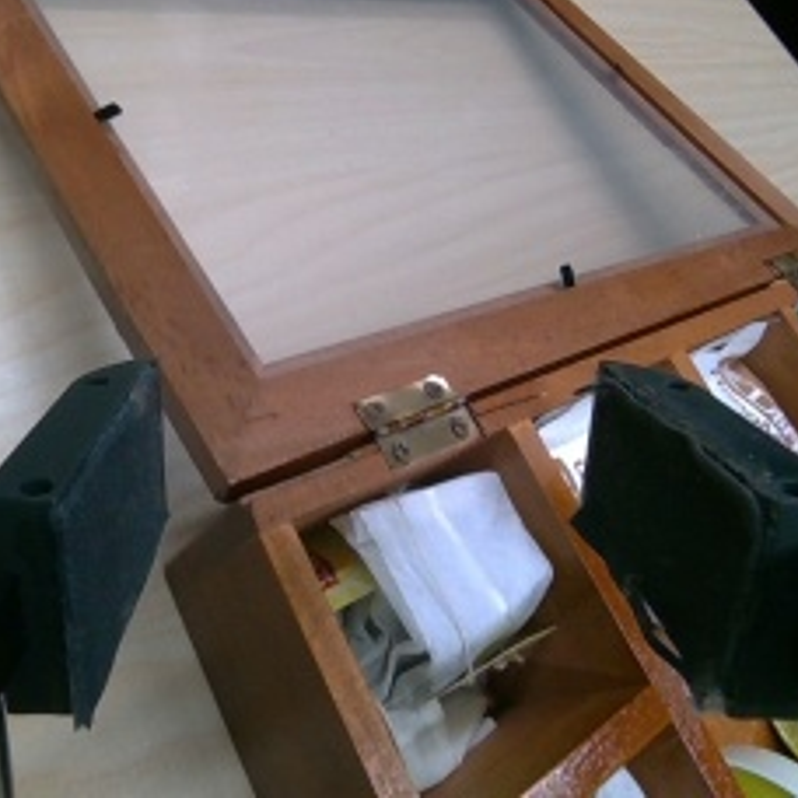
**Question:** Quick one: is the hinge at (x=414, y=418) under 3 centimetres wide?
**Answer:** yep

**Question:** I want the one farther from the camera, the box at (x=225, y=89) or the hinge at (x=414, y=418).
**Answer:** the box

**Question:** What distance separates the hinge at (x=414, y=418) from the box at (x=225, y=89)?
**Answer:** 14.6 centimetres

